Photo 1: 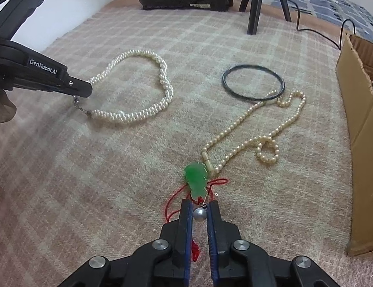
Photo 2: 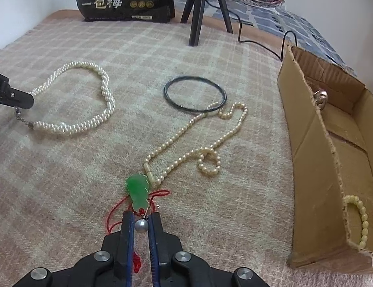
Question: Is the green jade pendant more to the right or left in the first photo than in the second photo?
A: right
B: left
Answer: A

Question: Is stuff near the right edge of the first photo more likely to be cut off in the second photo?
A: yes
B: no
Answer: B

